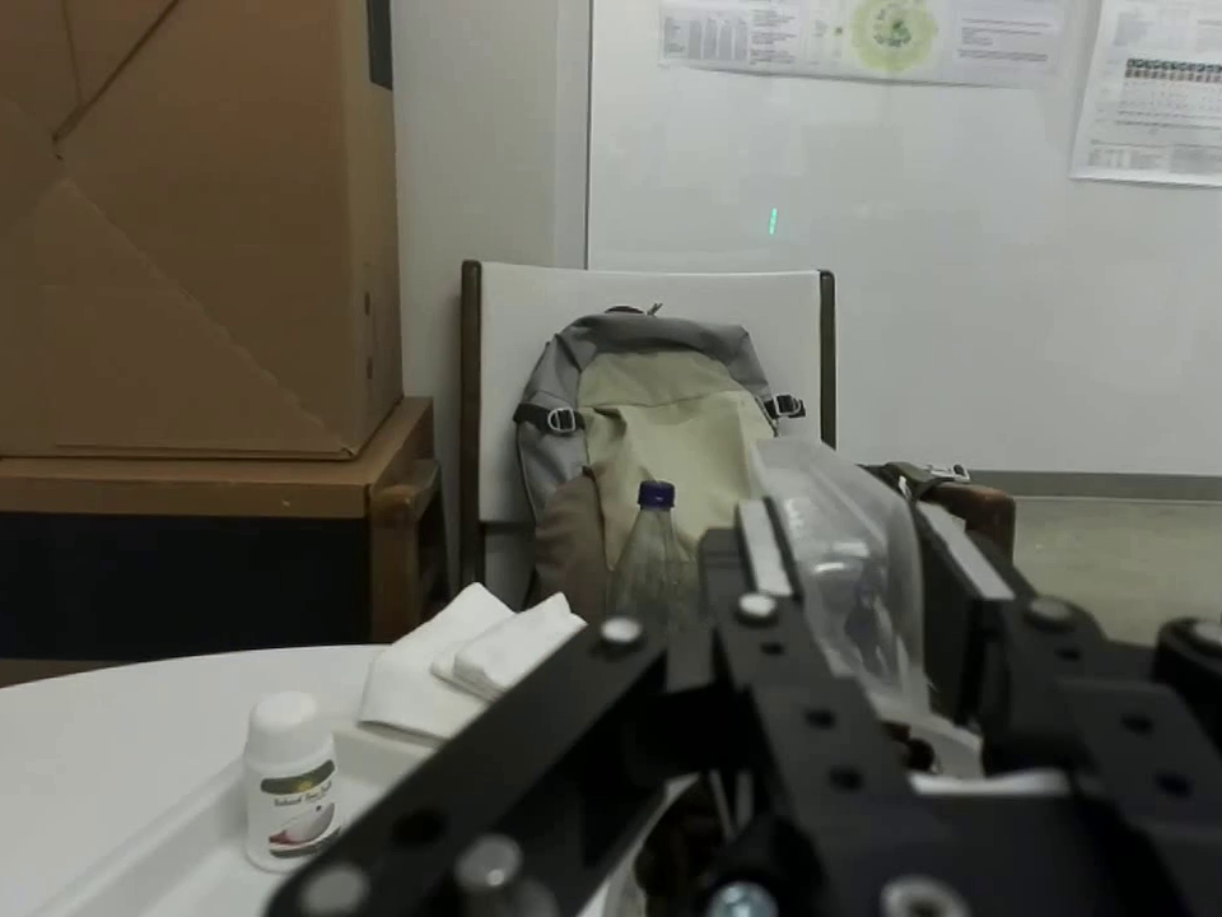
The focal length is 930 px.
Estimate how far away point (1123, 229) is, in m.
2.050
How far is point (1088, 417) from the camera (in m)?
2.179
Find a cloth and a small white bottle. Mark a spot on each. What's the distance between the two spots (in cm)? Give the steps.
Cloth: at (517, 645), depth ≈ 51.4 cm
Small white bottle: at (290, 768), depth ≈ 41.8 cm
Difference across the image ≈ 9.3 cm
Depth difference = 51.4 - 41.8 = 9.6 cm
Distance = √(difference across the image² + depth difference²) = √(9.3² + 9.6²) = 13.4 cm
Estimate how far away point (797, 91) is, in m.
1.799
